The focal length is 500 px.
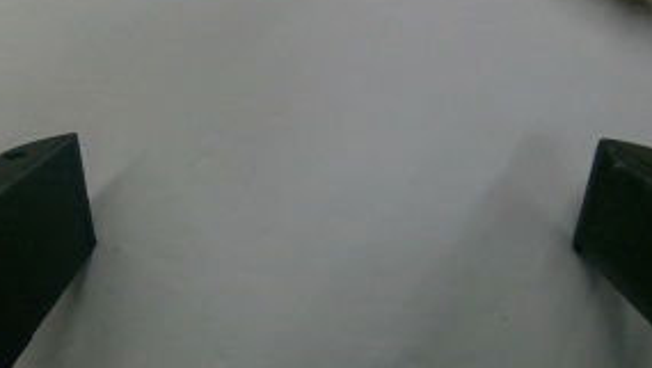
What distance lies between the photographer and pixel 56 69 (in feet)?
0.353

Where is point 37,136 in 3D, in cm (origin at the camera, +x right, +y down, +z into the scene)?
(-6.1, -1.0, 10.2)

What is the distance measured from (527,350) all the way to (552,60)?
0.067 meters

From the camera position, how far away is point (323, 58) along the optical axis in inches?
4.47

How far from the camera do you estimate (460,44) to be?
0.387ft

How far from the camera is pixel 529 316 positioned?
9.5 centimetres

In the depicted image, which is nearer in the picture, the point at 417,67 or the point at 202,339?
the point at 202,339

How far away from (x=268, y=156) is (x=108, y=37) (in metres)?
0.048

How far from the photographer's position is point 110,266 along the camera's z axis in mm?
93

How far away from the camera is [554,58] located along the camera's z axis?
119 millimetres

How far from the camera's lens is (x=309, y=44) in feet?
0.377

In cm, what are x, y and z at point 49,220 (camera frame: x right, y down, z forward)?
(-4.1, 0.5, 7.1)

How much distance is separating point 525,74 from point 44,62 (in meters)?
0.110

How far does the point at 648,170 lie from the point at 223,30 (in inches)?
3.49

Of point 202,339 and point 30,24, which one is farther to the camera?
point 30,24

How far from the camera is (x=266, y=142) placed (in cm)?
10.5

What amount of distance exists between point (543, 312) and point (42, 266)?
0.283ft

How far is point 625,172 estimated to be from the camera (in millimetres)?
75

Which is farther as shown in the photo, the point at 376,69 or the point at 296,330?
the point at 376,69

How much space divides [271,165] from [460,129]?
42 millimetres

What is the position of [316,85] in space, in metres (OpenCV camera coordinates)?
(-0.002, -0.022, 0.111)
